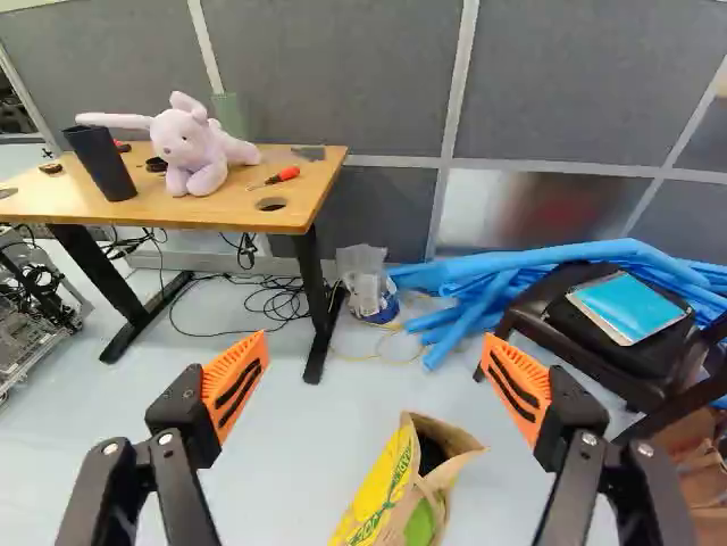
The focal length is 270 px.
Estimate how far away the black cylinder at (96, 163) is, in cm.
59.2
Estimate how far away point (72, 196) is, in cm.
69.1
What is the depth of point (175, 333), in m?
1.233
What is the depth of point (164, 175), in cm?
78.6
